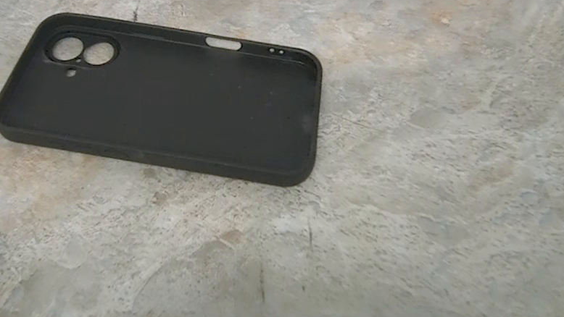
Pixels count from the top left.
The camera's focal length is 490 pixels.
Based on the photo, the length of the phone case @ <191, 100> is estimated at 6.1 in.
The camera is separated from the phone case @ <191, 100> by 9.3 in.
